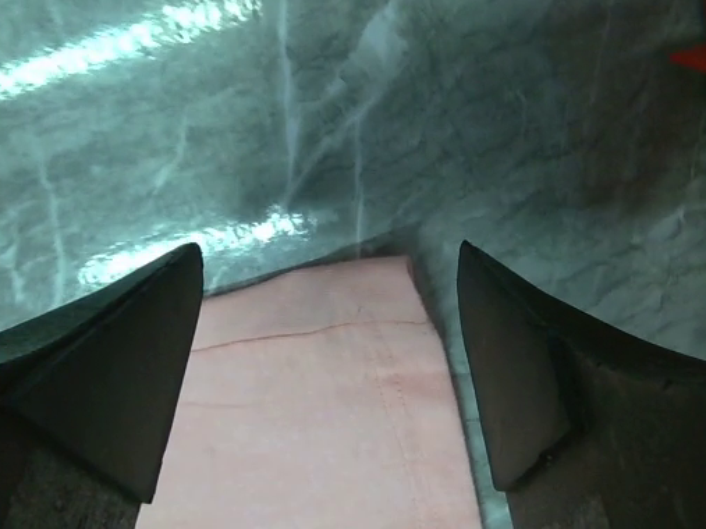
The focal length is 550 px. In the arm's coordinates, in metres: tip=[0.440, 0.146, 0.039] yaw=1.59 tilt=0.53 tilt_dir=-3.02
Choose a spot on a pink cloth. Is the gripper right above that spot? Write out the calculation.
Pink cloth: pixel (318, 416)
Spot straight below the gripper: (334, 225)
Gap right in the picture ≈ -0.007 m
Gap up in the picture ≈ -0.077 m
Picture right, in the arm's axes = (cos(yaw), sin(yaw)) = (cos(1.59), sin(1.59)) = (-0.019, 1.000)
Picture up, in the arm's axes = (-sin(yaw), cos(yaw)) = (-1.000, -0.019)
Move = gap right * picture right + gap up * picture up = -0.007 * (-0.019, 1.000) + (-0.077) * (-1.000, -0.019) = (0.077, -0.006) m
Goal = tip + move = (0.440, 0.146) + (0.077, -0.006) = (0.517, 0.140) m
Length of the move = sqrt(0.077^2 + (-0.006)^2) = 0.077 m
Lined up (within 0.02 m)? 0.077 >= 0.02, so no
